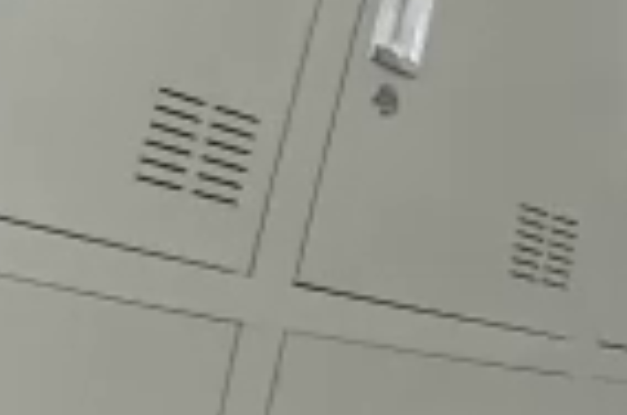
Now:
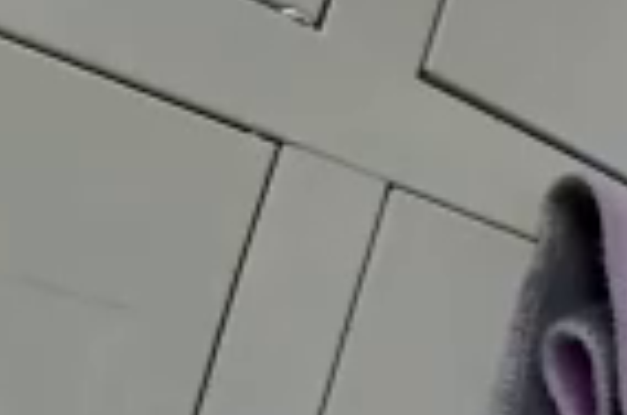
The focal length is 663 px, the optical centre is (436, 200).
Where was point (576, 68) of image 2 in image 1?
[373, 260]
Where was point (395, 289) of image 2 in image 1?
[292, 369]
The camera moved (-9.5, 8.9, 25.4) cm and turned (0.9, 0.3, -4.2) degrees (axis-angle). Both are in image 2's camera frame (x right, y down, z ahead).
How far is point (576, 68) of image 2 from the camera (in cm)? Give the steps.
Match in image 1: (373, 260)
Lens distortion: small
Corrected for the turn = (373, 260) rotated by (-0.9, -0.3, 4.2) degrees = (365, 266)
Disparity in x = 365 - 576 = -211 px
Pixels from centre = 365 - 436 = -71 px
Depth = (focal length · move right - pixels from centre · move ahead) / disparity = (663 · (-9.5) - (-71) · 25.4) / (-211) = (-6298.5 - (-1803.4)) / (-211) = -4495.1 / (-211) = 21.3 cm
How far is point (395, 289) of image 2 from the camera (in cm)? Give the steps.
Match in image 1: (292, 369)
Lens distortion: small
Corrected for the turn = (292, 369) rotated by (-0.9, -0.3, 4.2) degrees = (275, 369)
Disparity in x = 275 - 395 = -120 px
Pixels from centre = 275 - 436 = -161 px
Depth = (focal length · move right - pixels from centre · move ahead) / disparity = (663 · (-9.5) - (-161) · 25.4) / (-120) = (-6298.5 - (-4089.4)) / (-120) = -2209.1 / (-120) = 18.4 cm
